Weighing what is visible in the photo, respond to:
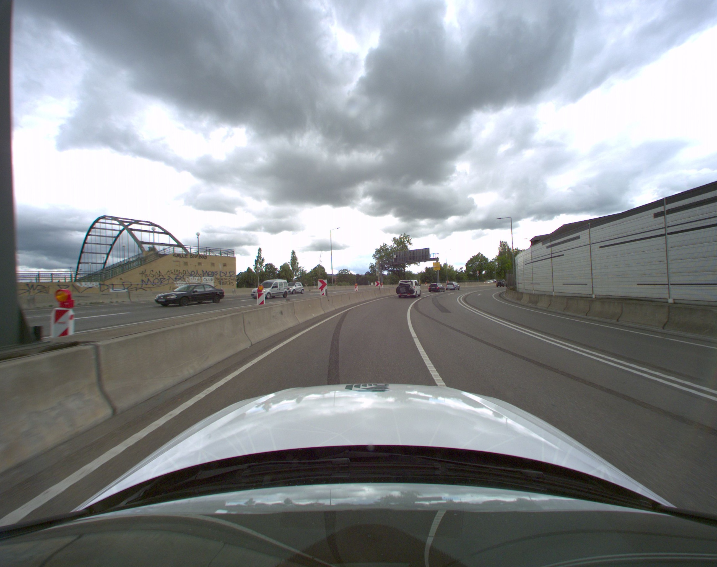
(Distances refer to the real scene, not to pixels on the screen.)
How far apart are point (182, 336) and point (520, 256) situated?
33911 mm

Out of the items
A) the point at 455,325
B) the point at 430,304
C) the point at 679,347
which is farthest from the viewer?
the point at 430,304

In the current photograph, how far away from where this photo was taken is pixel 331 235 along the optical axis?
49.9 meters

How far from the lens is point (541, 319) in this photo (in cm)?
1206

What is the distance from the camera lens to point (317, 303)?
12.9 metres

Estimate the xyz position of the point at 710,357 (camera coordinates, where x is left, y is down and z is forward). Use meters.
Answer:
(-7.53, 1.61, 5.83)

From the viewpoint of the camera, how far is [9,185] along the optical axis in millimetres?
2766

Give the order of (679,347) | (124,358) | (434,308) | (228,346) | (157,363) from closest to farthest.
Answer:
(124,358) < (157,363) < (228,346) < (679,347) < (434,308)

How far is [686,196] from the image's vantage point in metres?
9.95

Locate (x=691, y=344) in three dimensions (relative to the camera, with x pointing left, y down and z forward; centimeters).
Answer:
(-866, 162, 708)

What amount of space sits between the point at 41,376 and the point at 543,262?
87.0ft

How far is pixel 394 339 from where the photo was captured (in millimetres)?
7346

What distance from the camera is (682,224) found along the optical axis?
397 inches

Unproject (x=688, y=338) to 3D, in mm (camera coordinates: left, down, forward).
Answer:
(-9463, 1631, 7803)

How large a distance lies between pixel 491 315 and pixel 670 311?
585 centimetres

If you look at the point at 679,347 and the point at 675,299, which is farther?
the point at 675,299

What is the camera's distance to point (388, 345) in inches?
267

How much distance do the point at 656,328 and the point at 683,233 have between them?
384 cm

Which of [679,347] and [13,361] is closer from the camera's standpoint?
[13,361]

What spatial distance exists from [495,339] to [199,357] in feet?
23.6

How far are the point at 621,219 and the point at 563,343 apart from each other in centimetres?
1037

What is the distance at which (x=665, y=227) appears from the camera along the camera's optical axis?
1075 centimetres
